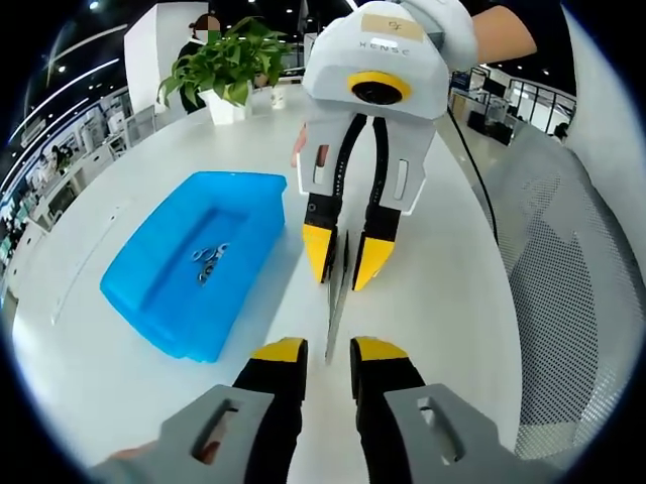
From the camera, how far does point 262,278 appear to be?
0.173 m

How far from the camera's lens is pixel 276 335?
140 millimetres

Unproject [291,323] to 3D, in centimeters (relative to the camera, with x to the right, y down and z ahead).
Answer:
(-2.6, 5.8, 14.7)

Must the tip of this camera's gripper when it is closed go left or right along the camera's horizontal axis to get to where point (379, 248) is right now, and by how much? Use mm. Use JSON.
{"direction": "right", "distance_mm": 31}

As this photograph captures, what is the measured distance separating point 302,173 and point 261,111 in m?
0.649

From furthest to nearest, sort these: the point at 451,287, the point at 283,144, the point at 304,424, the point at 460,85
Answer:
the point at 460,85
the point at 283,144
the point at 451,287
the point at 304,424

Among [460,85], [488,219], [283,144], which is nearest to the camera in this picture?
[488,219]

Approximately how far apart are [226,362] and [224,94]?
1.931ft

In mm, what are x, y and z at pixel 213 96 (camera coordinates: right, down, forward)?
(-333, -431, 449)

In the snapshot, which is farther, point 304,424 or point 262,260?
point 262,260

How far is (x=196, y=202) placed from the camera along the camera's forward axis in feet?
0.683

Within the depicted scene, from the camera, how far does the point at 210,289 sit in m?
0.110

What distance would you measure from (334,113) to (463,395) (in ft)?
0.705

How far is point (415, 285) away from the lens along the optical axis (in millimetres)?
168

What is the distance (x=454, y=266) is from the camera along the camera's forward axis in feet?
0.591

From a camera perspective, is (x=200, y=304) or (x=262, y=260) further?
(x=262, y=260)

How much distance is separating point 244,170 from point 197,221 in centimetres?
12.6

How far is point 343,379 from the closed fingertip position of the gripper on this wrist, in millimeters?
32

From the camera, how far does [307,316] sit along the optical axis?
0.151 meters

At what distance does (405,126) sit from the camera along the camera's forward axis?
113 mm

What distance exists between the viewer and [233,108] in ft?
1.629

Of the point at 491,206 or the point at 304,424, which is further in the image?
the point at 491,206

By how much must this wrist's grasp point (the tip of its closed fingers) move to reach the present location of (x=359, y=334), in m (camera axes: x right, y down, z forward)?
(0.020, 0.007, 0.026)

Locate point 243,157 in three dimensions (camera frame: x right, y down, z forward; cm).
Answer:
(-14.7, -15.1, 33.6)

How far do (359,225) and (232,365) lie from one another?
6.81 inches

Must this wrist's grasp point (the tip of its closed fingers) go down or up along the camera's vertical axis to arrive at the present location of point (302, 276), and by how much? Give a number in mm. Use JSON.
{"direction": "up", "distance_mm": 31}

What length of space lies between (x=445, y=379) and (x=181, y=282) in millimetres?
234
